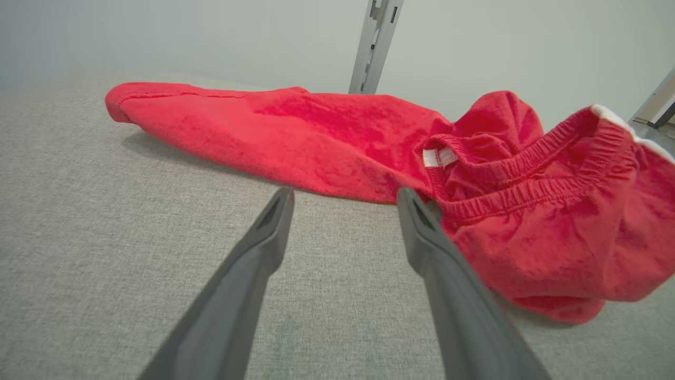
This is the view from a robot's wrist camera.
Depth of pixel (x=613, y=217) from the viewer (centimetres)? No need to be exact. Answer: 14 cm
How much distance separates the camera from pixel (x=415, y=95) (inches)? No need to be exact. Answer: 29 in
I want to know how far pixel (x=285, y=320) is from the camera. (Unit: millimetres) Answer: 151 mm
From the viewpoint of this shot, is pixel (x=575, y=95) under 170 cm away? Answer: yes
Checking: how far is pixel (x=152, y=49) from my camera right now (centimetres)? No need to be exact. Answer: 59 cm
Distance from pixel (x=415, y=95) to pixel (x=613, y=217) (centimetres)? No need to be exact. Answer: 66 cm
